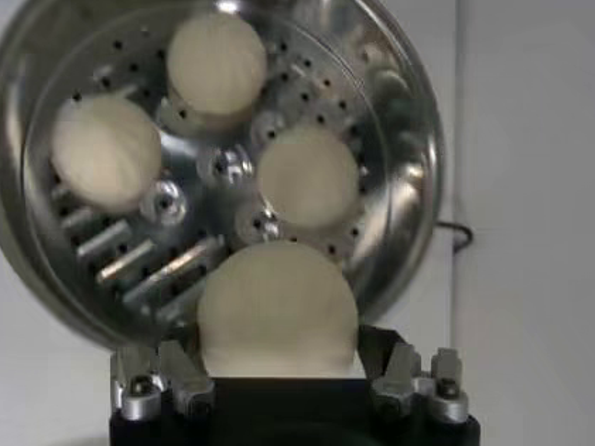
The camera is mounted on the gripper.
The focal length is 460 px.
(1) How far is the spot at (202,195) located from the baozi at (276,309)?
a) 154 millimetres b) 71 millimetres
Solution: a)
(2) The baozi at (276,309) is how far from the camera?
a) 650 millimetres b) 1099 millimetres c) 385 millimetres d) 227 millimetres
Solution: d)
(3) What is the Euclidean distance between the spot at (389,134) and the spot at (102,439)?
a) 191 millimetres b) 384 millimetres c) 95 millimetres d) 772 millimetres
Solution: b)
